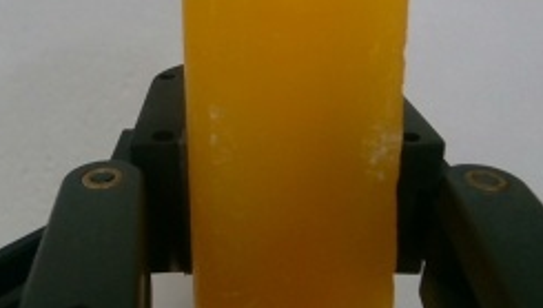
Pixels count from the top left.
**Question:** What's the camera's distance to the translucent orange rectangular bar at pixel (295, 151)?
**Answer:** approximately 7.4 centimeters

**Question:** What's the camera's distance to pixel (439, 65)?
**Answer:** approximately 18.4 centimeters

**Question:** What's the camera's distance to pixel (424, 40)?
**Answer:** approximately 18.4 centimeters

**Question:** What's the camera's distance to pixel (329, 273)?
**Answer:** approximately 8.1 centimeters

